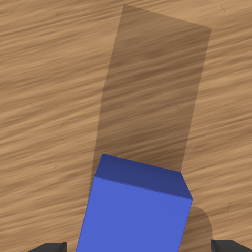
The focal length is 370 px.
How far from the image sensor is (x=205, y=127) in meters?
0.274

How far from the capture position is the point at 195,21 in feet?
0.861

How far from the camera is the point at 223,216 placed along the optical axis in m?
0.284

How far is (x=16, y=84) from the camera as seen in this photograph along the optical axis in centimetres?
27.2

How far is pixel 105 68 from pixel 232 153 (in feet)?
0.377

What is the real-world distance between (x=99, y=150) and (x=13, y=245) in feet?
0.328

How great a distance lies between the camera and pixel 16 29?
26.6 centimetres

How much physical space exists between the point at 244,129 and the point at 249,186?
0.045 metres

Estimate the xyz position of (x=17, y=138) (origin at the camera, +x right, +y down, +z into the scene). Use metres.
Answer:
(-0.079, 0.009, 0.278)

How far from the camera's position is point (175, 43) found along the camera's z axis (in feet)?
0.869

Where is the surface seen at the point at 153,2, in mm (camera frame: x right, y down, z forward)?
(20, -87, 261)

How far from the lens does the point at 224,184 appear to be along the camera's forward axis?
280 millimetres

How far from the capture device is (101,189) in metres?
0.219

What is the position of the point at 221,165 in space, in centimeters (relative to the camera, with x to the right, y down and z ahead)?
(7.3, 3.0, 27.8)

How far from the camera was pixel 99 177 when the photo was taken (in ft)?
0.718

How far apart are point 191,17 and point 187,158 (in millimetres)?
104
